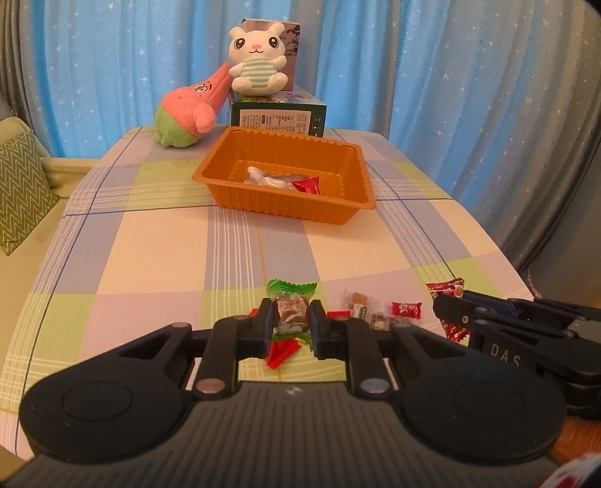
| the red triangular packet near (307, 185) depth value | 46cm |
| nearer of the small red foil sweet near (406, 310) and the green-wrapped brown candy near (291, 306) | the green-wrapped brown candy |
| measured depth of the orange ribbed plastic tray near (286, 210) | 43cm |
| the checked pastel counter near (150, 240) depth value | 37cm |
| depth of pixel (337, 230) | 44cm |
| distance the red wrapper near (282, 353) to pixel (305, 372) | 3cm |
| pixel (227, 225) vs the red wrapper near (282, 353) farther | pixel (227, 225) |
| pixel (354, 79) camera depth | 82cm |
